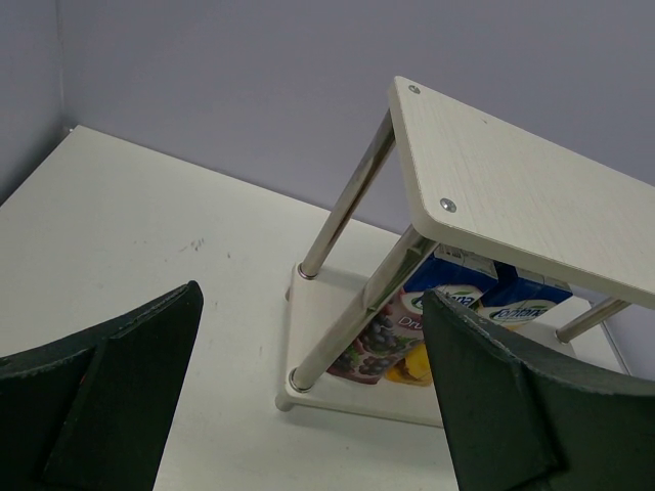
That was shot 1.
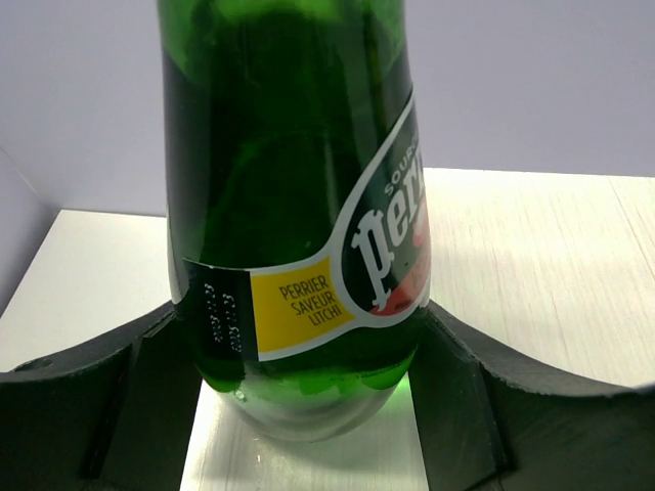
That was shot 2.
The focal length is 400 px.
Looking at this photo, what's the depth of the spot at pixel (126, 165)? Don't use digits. twenty-two inches
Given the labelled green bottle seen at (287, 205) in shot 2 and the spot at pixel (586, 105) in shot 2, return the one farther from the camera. the spot at pixel (586, 105) in shot 2
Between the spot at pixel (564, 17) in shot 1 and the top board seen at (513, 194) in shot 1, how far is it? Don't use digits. fifteen inches
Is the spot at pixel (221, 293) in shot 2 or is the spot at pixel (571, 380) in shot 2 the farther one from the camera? the spot at pixel (221, 293) in shot 2
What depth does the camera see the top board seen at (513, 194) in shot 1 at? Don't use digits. twelve inches
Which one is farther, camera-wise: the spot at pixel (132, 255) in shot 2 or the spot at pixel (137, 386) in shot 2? the spot at pixel (132, 255) in shot 2
